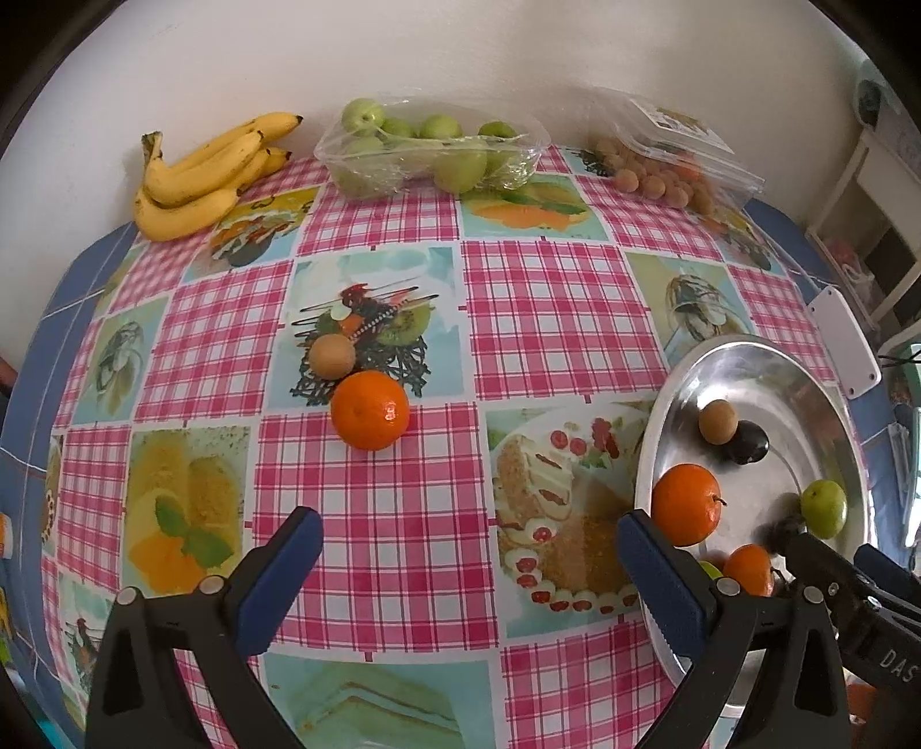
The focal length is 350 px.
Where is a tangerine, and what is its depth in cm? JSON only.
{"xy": [369, 407], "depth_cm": 15.0}
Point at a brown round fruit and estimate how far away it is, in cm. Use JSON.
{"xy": [718, 419], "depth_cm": 16.5}
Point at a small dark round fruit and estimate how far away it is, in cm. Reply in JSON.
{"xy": [749, 446], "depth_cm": 15.7}
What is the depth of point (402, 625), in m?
0.139
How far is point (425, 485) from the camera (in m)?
0.167
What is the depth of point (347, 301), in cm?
21.1
